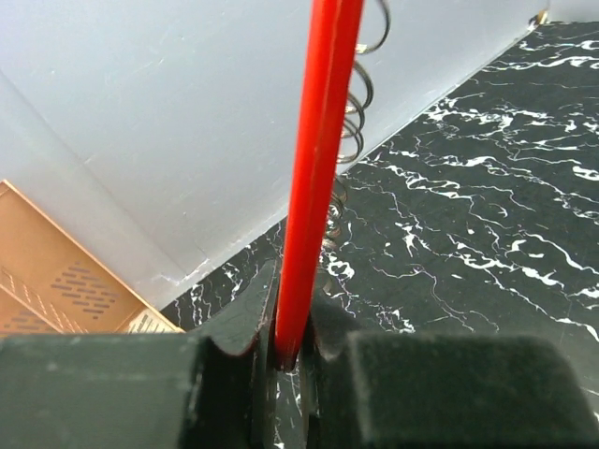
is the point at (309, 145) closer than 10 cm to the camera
Yes.
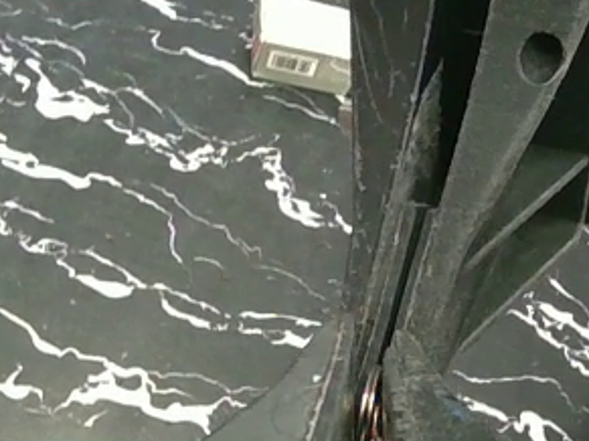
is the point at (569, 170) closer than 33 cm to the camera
Yes.
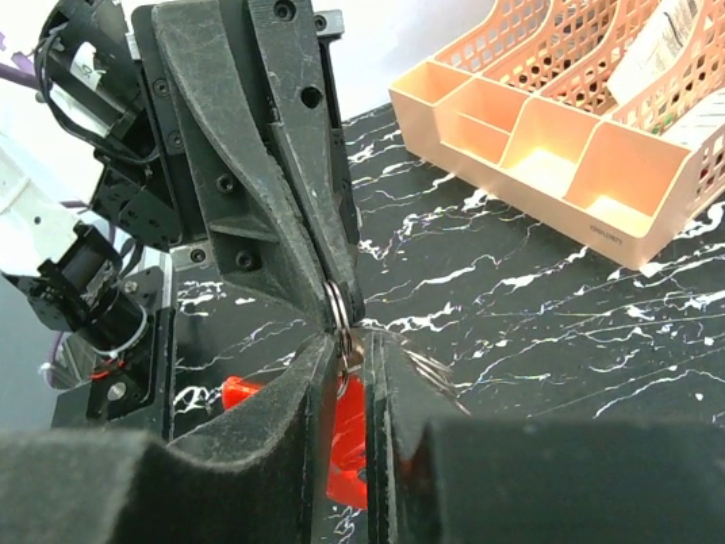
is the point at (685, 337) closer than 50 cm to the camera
Yes.
